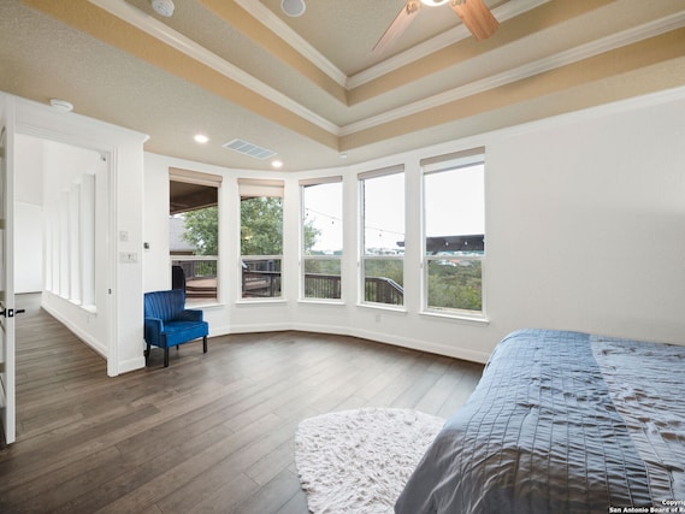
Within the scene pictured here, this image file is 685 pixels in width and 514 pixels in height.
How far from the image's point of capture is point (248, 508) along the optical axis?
1.48m

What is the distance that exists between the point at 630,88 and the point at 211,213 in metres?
4.87

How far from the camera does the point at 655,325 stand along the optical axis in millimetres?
2749

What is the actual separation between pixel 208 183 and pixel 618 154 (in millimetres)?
4814

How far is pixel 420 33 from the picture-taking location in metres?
2.57

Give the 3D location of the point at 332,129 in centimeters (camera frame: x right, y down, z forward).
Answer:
(-14, -165, 379)

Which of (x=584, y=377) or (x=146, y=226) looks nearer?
(x=584, y=377)

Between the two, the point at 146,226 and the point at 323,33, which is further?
the point at 146,226

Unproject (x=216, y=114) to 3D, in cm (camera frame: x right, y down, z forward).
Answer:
(-124, -138, 278)

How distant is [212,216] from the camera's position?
4444 mm

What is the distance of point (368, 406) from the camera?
2.50 m

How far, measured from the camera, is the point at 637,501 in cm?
82

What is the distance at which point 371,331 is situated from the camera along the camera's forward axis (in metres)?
4.44

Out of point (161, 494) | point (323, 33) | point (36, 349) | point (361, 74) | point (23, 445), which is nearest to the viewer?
point (161, 494)

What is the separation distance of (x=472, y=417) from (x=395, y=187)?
3547 millimetres

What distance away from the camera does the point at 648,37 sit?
2275 millimetres

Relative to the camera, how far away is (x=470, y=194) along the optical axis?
375 centimetres

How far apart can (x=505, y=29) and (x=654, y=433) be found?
2718 millimetres

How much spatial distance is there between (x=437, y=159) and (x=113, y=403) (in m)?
4.32

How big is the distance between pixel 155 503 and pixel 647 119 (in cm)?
464

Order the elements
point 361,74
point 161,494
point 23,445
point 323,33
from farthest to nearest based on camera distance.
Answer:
point 361,74, point 323,33, point 23,445, point 161,494

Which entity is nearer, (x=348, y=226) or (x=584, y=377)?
(x=584, y=377)

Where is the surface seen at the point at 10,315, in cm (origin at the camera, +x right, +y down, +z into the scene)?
(-226, 40, 187)
